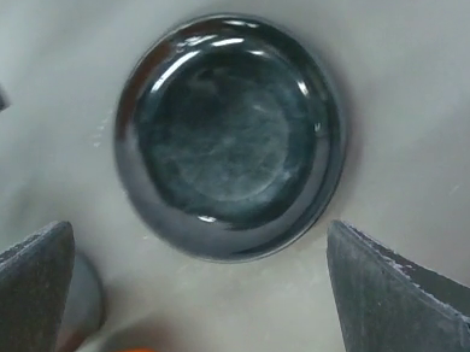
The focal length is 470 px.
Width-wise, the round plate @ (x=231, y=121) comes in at 14.5cm.
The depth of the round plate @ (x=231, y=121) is 29.1cm.
